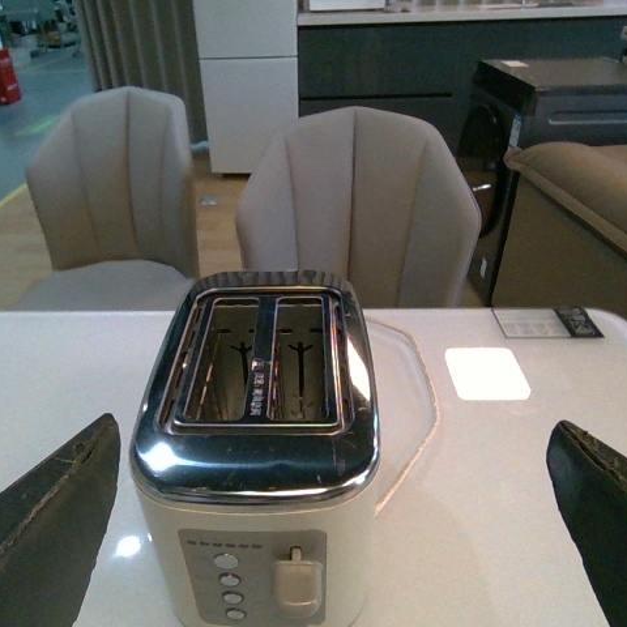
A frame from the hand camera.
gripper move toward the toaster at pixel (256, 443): 1.1in to the left / 5.4in down / 5.6in forward.
